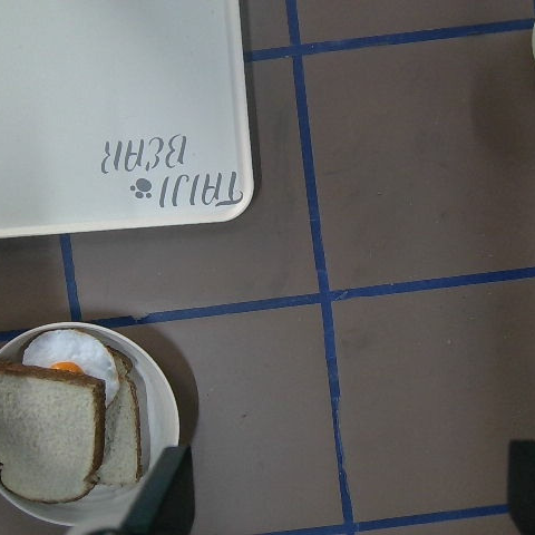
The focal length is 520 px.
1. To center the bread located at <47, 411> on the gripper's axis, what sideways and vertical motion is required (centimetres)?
25.3 centimetres to the left / 10.9 centimetres down
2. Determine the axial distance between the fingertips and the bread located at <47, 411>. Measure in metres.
Approx. 0.304 metres
